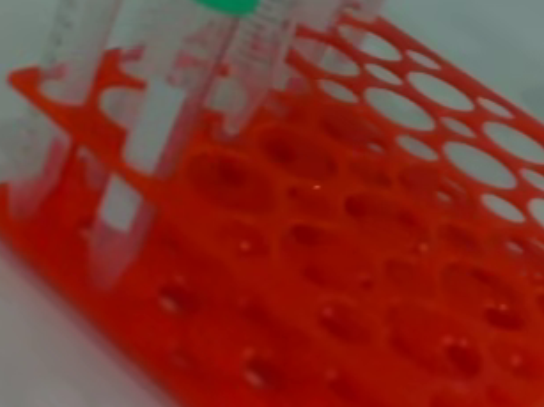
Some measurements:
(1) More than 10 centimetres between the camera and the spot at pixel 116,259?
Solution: Yes.
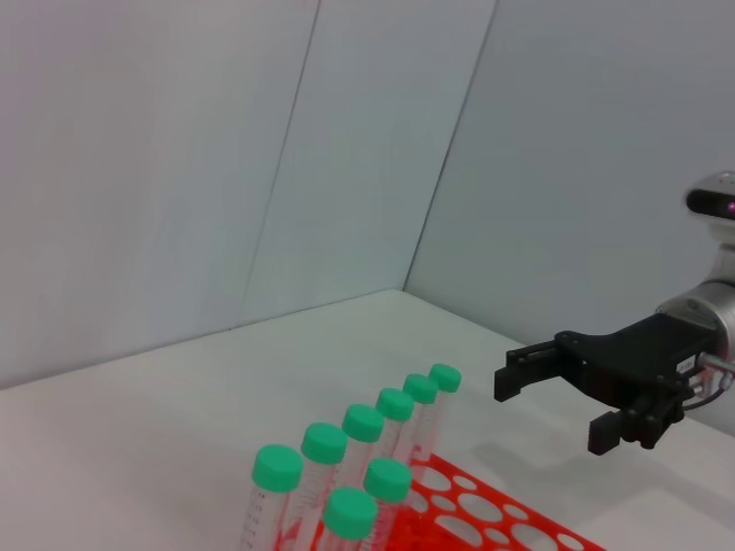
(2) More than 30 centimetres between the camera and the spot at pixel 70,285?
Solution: Yes.
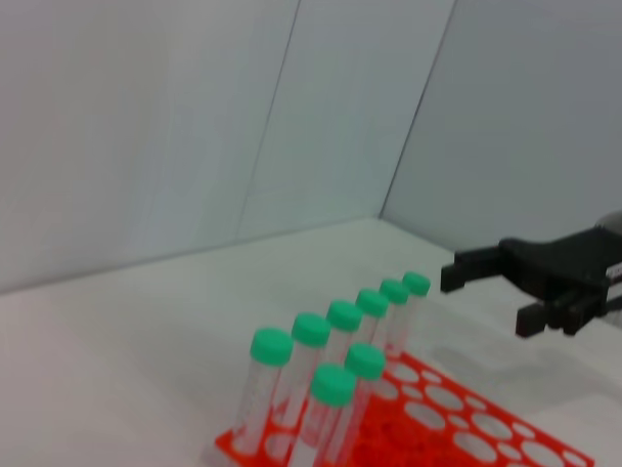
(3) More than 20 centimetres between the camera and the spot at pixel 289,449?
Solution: Yes.
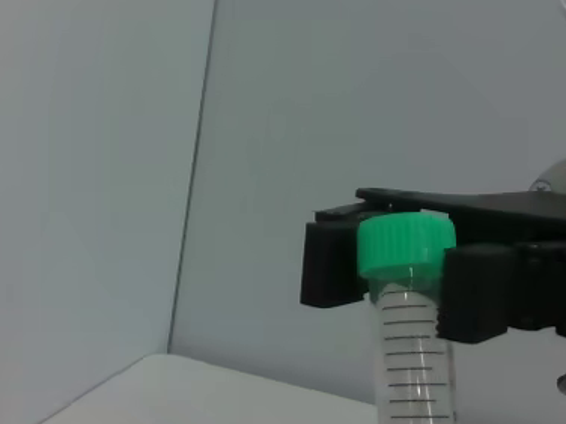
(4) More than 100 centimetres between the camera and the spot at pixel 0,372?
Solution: No.
